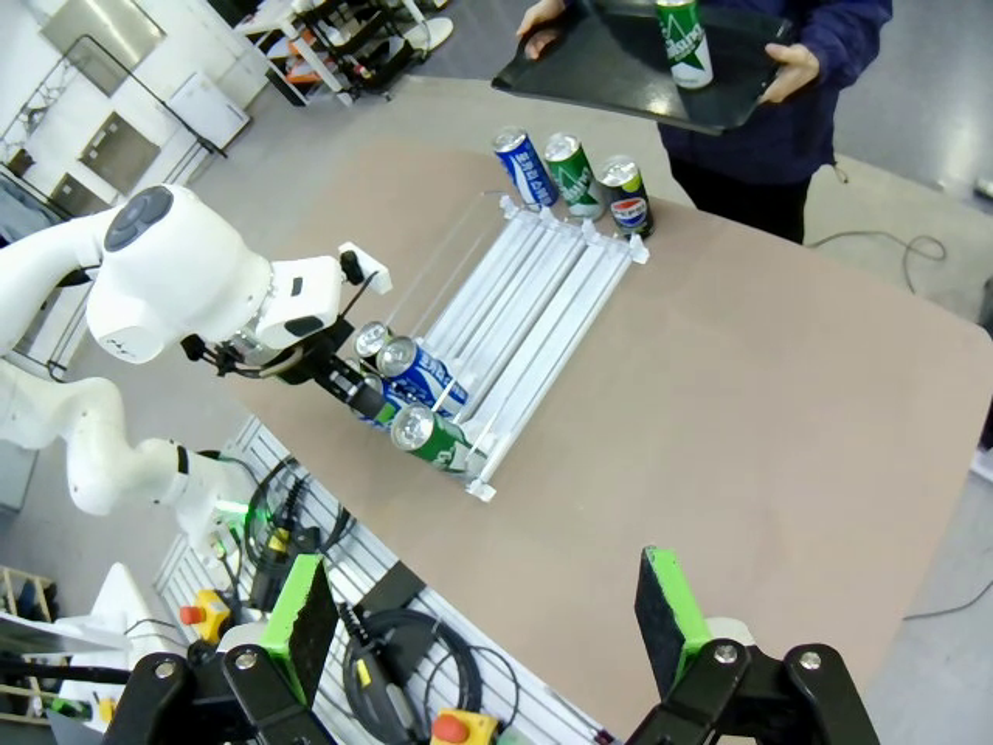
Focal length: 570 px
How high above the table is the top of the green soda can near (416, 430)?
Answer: It reaches 14.6 cm.
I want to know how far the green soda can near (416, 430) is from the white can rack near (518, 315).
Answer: Approximately 24.8 cm.
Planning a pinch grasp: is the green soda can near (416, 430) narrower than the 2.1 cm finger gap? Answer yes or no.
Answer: no
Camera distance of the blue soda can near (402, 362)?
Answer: Somewhere near 61.9 cm.
